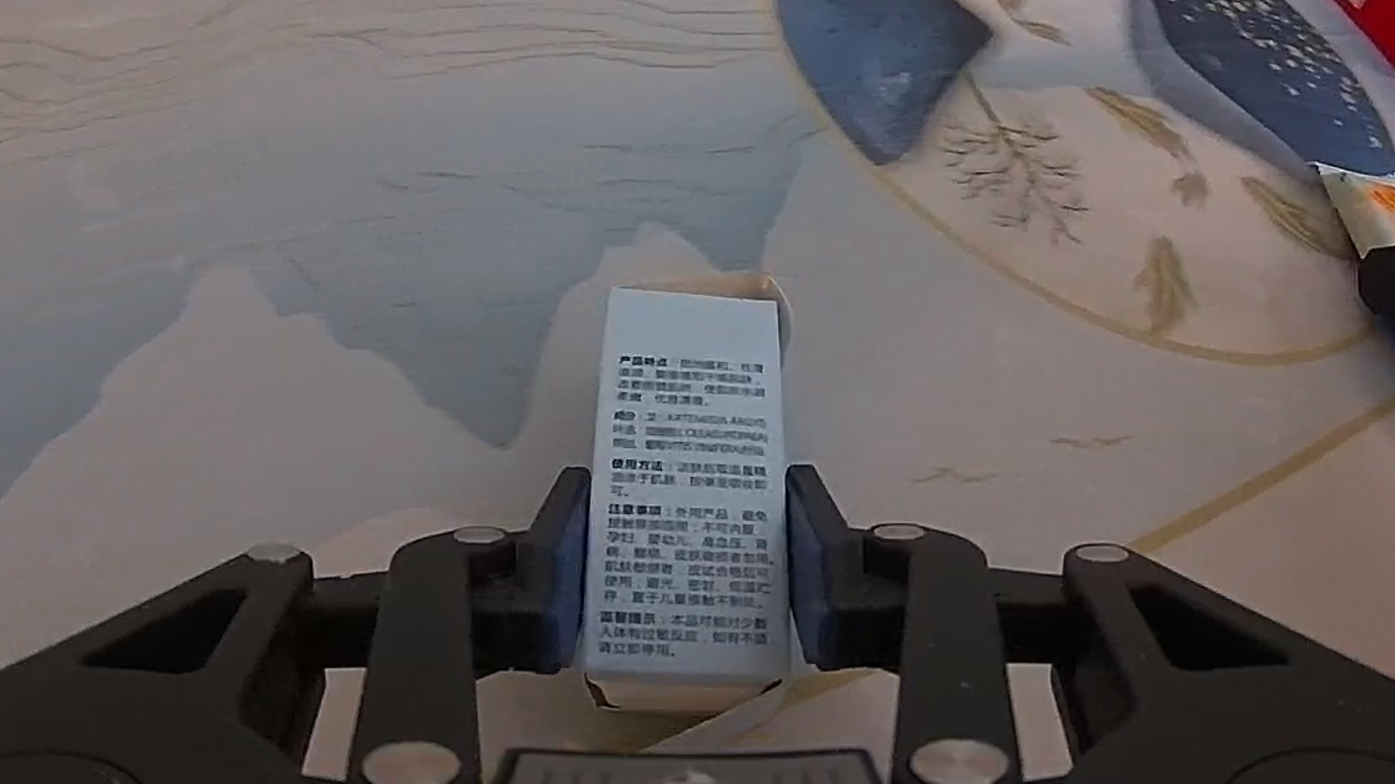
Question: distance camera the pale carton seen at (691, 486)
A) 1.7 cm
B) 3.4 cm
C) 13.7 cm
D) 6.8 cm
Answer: C

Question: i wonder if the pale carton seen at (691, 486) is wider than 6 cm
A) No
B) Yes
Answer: A

